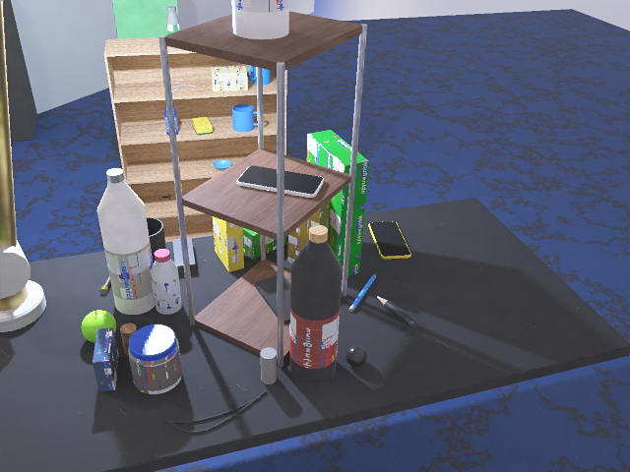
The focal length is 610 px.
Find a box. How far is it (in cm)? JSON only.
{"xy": [105, 359], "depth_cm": 105.7}
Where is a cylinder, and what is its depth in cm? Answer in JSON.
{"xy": [268, 365], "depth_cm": 109.1}
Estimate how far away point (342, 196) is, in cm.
126.7
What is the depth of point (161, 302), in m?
1.253
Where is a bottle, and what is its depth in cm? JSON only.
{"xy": [165, 283], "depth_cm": 122.6}
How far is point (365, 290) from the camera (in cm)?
134.4
